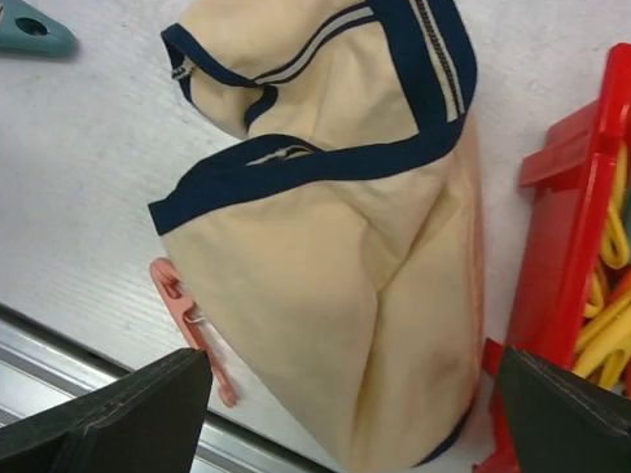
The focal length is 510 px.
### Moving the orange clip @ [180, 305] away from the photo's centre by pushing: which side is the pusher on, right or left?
right

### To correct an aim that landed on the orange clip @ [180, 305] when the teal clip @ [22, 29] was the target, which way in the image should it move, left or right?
left

